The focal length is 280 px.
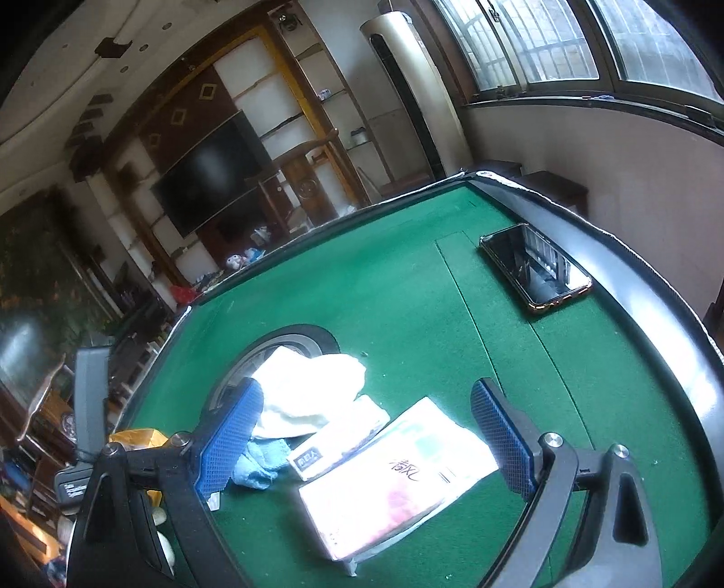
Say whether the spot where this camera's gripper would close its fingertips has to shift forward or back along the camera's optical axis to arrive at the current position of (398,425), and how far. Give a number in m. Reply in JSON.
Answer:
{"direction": "forward", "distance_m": 0.058}

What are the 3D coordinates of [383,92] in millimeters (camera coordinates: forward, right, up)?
(1614, 145, 1589)

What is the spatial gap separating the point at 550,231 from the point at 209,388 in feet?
1.723

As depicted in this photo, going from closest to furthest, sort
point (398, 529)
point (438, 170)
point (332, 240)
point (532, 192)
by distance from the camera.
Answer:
point (398, 529) < point (532, 192) < point (332, 240) < point (438, 170)

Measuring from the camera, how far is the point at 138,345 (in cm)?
148.5

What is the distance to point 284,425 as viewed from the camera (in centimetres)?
21.6

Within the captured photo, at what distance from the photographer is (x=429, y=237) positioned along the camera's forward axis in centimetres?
42.1

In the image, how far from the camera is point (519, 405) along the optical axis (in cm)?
17.0

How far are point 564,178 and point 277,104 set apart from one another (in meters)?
2.137

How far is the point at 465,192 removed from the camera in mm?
496

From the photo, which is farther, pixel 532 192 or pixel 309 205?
pixel 309 205

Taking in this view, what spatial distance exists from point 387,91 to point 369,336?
6.848 ft

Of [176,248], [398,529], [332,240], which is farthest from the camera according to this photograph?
[176,248]

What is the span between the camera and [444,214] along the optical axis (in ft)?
1.524

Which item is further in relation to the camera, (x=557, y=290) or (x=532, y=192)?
(x=532, y=192)

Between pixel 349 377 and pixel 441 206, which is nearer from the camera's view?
pixel 349 377

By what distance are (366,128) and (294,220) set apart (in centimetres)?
99.4

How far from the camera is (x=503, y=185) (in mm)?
429

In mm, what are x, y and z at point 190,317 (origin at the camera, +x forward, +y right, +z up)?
(689, -497, -32)

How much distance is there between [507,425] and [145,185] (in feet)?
10.880

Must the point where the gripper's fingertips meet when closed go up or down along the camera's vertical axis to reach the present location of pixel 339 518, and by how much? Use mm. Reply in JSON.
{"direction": "down", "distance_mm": 82}

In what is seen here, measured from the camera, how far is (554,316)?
0.686 ft

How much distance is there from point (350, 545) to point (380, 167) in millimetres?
2326

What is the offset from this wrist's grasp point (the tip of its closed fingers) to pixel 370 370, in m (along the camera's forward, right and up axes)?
(0.136, 0.006, -0.026)

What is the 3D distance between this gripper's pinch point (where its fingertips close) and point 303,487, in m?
0.087

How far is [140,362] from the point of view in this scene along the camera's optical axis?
1657 millimetres

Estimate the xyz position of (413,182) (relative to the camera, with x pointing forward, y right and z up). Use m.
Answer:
(1.982, 0.382, 0.957)
